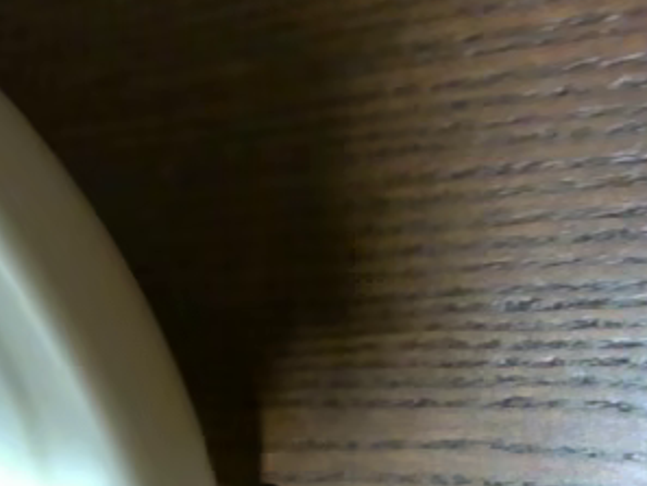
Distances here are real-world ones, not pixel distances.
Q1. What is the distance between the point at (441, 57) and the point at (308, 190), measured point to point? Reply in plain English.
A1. Going straight from the point at (441, 57) to the point at (308, 190) covers 2.1 cm.

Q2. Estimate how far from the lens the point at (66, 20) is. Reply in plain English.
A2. The point at (66, 20) is at a depth of 8.5 cm.

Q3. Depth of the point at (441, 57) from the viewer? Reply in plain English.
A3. Along the camera's viewing axis, the point at (441, 57) is 8.3 cm out.

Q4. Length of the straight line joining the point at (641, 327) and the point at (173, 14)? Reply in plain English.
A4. A string stretched from the point at (641, 327) to the point at (173, 14) would measure 6.6 cm.

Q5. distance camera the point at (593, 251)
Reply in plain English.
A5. From the viewpoint of this photo, the point at (593, 251) is 8.7 cm away.

